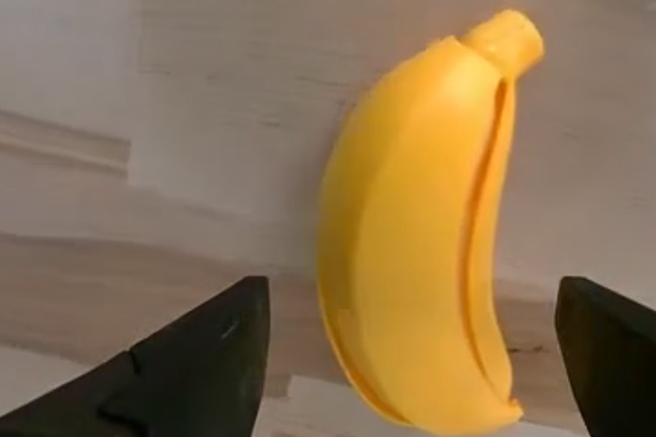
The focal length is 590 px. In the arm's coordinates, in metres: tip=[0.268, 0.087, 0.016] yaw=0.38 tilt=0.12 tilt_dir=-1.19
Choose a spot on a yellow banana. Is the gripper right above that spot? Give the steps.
Yellow banana: at (421, 253)
Where the gripper would land: (425, 307)
Error right in the image ≈ -0.002 m
Error up in the image ≈ 0.012 m
Image right, in the arm's axes = (cos(yaw), sin(yaw)) = (cos(0.38), sin(0.38)) = (0.929, 0.371)
Image up, in the arm's axes = (-sin(yaw), cos(yaw)) = (-0.371, 0.929)
Move = error right × image right + error up × image up = -0.002 × (0.929, 0.371) + 0.012 × (-0.371, 0.929) = (-0.006, 0.010) m
Goal = tip + move = (0.268, 0.087) + (-0.006, 0.010) = (0.262, 0.097) m
Length of the move = √((-0.006)² + 0.010²) = 0.012 m
Lined up (within 0.02 m)? 0.012 < 0.02, so yes
